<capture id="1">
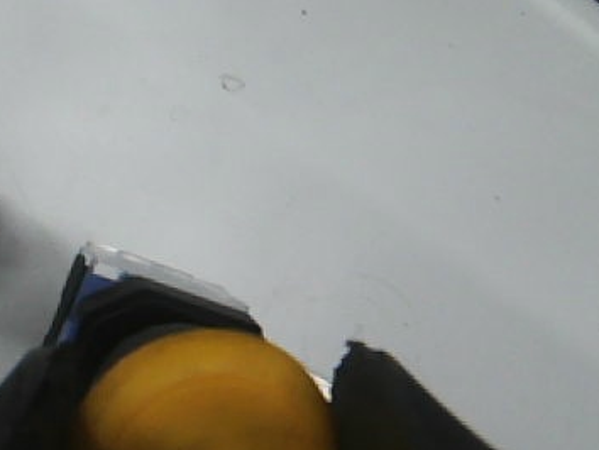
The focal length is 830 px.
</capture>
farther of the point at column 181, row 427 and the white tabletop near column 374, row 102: white tabletop near column 374, row 102
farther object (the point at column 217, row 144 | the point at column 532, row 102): point at column 532, row 102
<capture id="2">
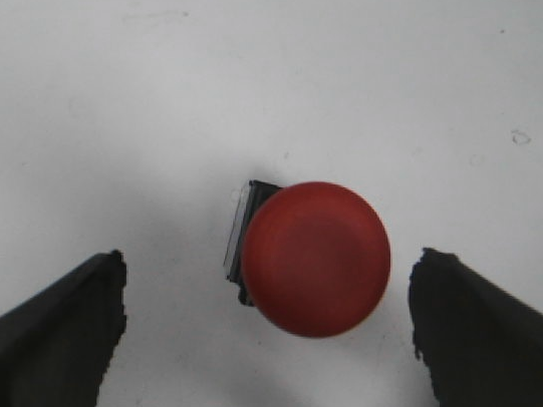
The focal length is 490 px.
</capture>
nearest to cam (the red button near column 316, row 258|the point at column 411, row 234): red button near column 316, row 258
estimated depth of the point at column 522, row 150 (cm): 22.0
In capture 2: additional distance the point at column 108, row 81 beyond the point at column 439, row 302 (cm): 8.3
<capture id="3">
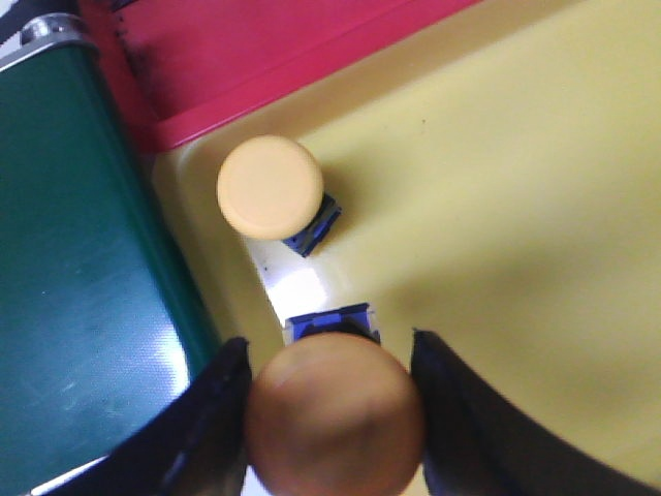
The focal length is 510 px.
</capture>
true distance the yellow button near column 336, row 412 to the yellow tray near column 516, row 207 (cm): 19.0
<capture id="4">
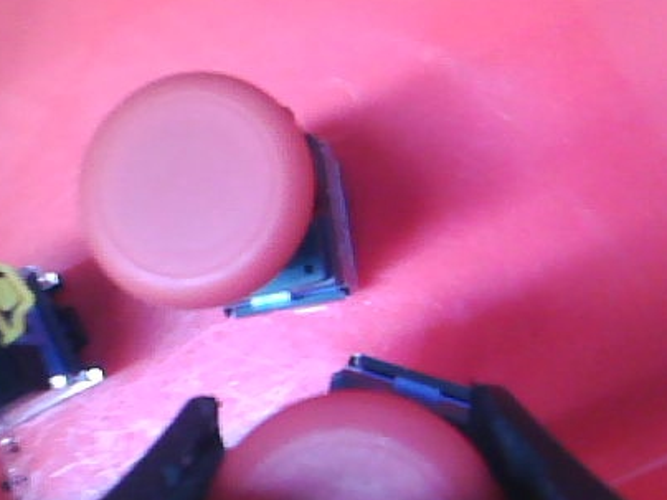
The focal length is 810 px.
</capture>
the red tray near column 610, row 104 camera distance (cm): 19.6
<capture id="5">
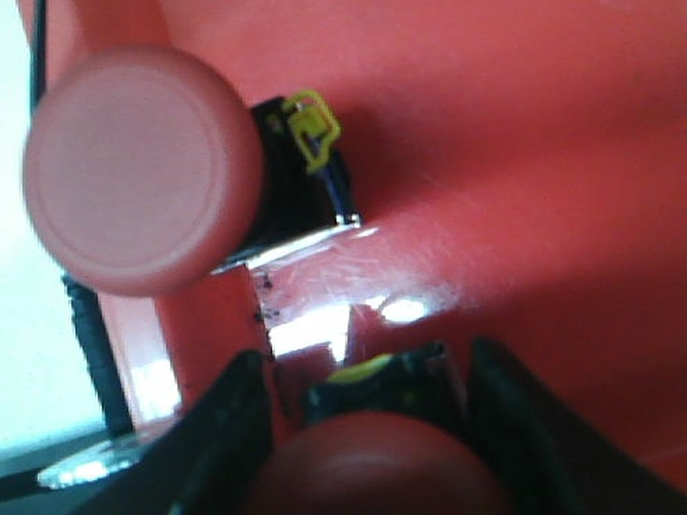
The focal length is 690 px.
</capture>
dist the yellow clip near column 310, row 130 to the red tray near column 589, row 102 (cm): 7.3
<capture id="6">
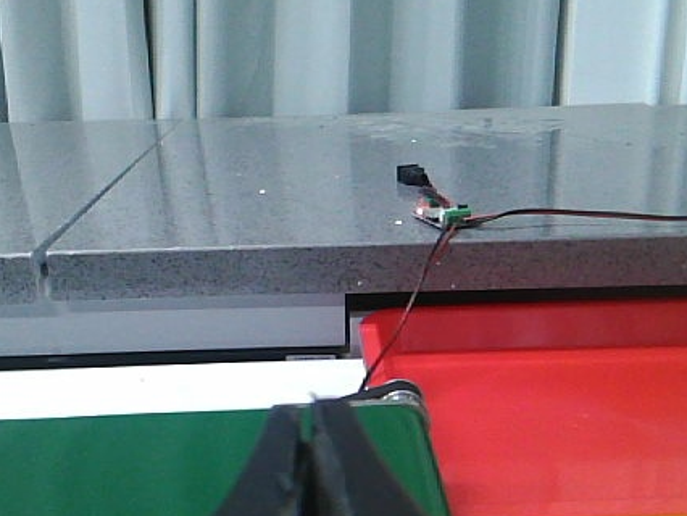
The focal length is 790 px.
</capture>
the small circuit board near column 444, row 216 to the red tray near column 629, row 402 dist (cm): 17.9
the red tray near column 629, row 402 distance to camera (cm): 54.2
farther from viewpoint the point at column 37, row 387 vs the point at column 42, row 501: point at column 37, row 387
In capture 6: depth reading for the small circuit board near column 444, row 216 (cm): 59.6
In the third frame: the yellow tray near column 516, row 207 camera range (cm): 25.1
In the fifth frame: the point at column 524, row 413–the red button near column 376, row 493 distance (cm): 2.2
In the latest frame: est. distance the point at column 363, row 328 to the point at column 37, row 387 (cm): 24.6
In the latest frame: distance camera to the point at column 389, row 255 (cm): 57.7
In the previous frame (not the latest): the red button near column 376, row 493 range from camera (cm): 9.3
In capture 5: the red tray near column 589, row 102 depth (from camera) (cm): 16.5
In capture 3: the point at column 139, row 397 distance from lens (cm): 18.4
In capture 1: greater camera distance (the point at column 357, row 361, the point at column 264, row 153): point at column 264, row 153
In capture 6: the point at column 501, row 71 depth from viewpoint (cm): 122.6
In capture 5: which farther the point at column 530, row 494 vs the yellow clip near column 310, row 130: yellow clip near column 310, row 130
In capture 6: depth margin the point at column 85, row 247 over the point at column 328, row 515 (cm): 49.3
